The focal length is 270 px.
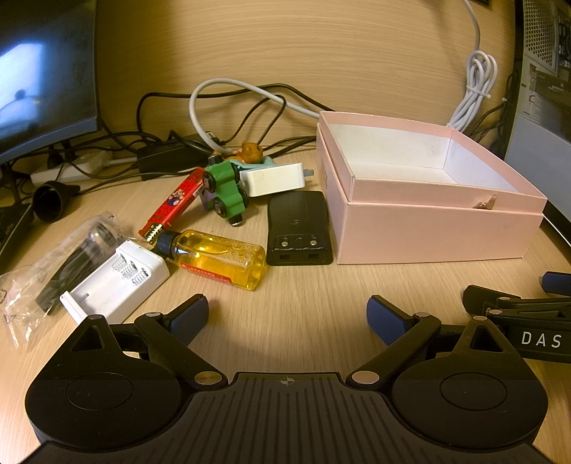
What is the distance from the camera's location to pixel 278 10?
26.6 cm

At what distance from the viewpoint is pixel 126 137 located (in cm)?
36.3

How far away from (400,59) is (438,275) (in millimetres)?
314

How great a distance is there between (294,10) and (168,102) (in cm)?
22.6

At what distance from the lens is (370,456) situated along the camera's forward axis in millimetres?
35

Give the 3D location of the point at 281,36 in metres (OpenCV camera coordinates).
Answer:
(-0.008, -0.267, 0.290)

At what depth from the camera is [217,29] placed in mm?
279

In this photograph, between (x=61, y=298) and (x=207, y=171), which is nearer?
(x=61, y=298)

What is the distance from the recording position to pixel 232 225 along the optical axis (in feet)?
0.750

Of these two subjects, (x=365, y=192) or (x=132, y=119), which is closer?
(x=365, y=192)

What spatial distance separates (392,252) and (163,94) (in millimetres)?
343

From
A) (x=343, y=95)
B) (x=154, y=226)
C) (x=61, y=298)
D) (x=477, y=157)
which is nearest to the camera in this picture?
(x=61, y=298)

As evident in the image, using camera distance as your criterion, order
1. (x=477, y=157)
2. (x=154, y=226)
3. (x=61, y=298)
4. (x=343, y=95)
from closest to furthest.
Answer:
(x=61, y=298) < (x=154, y=226) < (x=477, y=157) < (x=343, y=95)

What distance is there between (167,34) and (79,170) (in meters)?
0.231

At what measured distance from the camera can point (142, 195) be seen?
279 millimetres

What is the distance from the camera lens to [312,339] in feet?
0.470

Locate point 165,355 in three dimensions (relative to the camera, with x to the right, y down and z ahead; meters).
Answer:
(-0.036, 0.036, 0.068)

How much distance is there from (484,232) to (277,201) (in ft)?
0.589

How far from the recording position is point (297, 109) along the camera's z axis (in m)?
0.336

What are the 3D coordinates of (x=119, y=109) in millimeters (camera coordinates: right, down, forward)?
(-269, -200, 334)

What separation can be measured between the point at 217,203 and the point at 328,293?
113mm

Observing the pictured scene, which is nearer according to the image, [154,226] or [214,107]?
[154,226]

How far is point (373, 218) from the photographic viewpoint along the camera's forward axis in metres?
0.168
